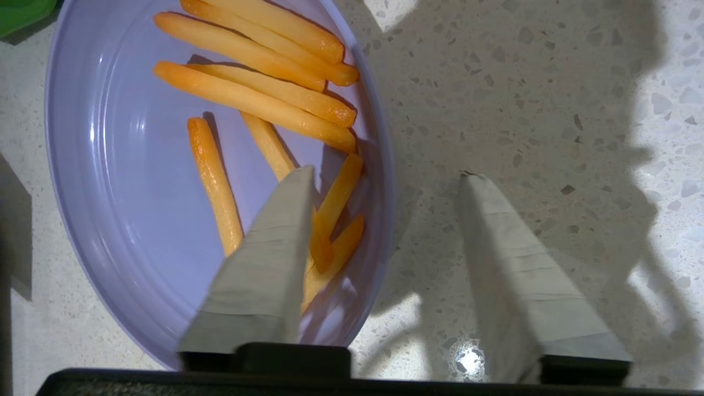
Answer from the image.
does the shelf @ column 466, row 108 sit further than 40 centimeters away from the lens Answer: not in view
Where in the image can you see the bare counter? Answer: column 522, row 83
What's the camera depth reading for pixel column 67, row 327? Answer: 26.9 centimeters
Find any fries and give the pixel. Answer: column 258, row 104
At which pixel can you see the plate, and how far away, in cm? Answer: column 126, row 182, 19.8 centimeters
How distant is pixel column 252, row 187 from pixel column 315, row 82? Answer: 6.0 centimeters
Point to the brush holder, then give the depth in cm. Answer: not in this picture
